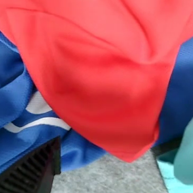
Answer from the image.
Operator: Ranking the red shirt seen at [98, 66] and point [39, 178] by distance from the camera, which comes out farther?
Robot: The red shirt seen at [98, 66].
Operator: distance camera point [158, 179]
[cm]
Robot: 14.6 centimeters.
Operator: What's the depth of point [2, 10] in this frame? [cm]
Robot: 11.8 centimeters.
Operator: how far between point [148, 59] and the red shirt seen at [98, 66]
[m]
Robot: 0.025 meters.
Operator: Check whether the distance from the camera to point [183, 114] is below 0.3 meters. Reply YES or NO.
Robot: YES.
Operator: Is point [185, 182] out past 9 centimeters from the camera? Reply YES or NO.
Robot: YES.
